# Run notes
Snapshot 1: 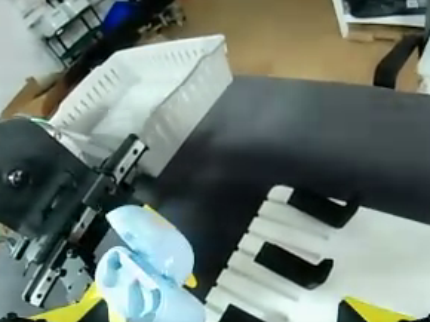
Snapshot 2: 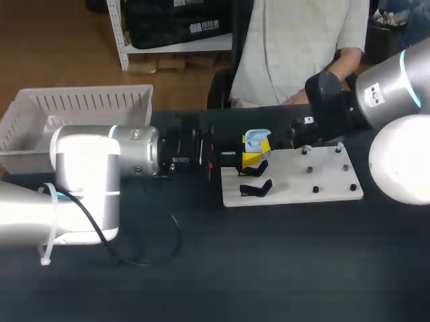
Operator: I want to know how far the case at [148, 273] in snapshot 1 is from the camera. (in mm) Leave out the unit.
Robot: 110
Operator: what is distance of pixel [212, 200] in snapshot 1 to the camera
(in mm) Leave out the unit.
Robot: 356
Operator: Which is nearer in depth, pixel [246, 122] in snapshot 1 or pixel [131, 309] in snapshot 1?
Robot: pixel [131, 309] in snapshot 1
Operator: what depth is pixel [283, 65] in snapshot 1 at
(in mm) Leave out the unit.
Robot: 1853
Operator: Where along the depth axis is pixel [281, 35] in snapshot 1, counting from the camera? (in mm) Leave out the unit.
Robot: 2138
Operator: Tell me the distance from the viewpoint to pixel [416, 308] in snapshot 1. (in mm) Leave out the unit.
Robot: 180
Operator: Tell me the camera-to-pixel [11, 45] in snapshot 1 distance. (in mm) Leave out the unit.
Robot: 3265
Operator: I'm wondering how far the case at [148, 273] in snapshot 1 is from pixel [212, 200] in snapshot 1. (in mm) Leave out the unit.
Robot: 247
